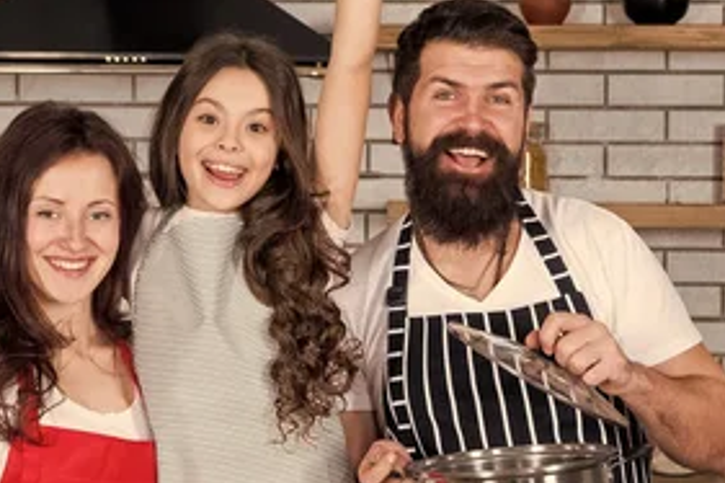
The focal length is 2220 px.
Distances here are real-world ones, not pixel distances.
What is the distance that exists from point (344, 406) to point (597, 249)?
0.42 metres

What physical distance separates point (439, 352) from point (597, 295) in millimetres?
245

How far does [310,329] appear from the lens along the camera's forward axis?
288 cm

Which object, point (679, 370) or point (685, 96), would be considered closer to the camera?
point (679, 370)

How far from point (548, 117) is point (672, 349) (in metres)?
3.08

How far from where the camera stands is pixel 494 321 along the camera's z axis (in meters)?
3.10

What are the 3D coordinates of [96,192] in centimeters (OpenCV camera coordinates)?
(-34, -6, 285)

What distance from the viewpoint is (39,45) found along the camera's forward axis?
530 cm

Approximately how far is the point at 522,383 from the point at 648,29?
2.92 metres

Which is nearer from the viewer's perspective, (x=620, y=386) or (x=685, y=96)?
(x=620, y=386)

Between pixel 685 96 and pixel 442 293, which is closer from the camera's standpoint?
pixel 442 293

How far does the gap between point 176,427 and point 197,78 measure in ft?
1.48

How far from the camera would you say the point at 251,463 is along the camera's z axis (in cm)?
284

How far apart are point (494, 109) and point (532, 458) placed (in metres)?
0.50

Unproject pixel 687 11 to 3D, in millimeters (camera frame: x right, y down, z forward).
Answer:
(885, -627, 6121)

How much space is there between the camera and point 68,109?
292 cm

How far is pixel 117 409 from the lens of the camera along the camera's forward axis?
115 inches

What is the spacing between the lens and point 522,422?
3.06 m

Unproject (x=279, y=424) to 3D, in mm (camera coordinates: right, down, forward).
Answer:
(-106, 235, 2849)

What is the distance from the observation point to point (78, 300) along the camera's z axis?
292 cm

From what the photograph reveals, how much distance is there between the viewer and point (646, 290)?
10.2ft
